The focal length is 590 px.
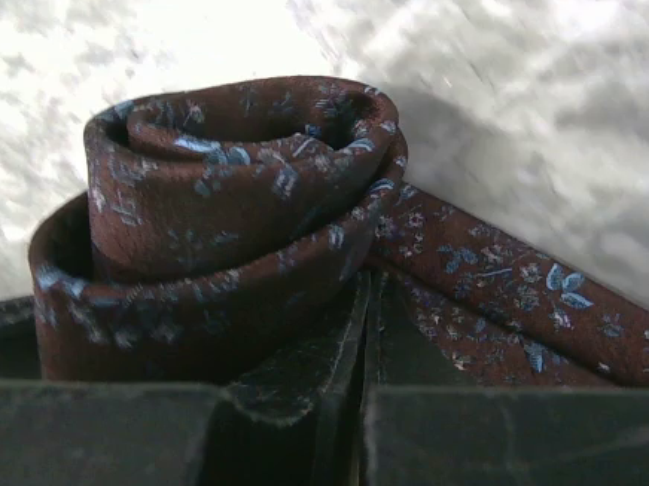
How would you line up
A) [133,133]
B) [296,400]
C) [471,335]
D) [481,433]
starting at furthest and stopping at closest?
[471,335] > [133,133] > [296,400] > [481,433]

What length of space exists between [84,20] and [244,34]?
5.4 centimetres

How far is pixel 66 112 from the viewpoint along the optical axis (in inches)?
7.41

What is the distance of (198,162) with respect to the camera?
0.293ft

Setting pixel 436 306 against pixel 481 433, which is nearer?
pixel 481 433

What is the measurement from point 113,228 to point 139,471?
0.06 meters

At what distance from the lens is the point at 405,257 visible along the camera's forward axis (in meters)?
0.14

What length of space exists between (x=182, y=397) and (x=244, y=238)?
0.173 feet

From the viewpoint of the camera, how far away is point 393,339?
10.0 centimetres

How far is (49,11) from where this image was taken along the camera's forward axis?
175mm

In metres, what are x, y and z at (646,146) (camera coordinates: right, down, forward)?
(0.067, -0.020, 0.114)

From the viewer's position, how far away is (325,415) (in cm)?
6.7

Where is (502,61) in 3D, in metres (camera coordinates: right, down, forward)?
(0.039, -0.039, 0.122)

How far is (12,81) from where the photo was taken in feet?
0.64

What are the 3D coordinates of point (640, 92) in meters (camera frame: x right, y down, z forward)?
(0.064, -0.031, 0.111)

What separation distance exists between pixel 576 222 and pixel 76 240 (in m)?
0.10

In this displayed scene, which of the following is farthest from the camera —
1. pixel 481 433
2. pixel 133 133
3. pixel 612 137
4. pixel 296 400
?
pixel 612 137

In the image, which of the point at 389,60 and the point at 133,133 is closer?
the point at 133,133

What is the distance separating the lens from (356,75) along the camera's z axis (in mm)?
139

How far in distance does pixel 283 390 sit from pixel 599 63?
0.295 feet

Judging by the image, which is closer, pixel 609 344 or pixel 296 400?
pixel 296 400

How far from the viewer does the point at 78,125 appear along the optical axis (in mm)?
188

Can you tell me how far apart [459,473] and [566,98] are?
0.351 ft
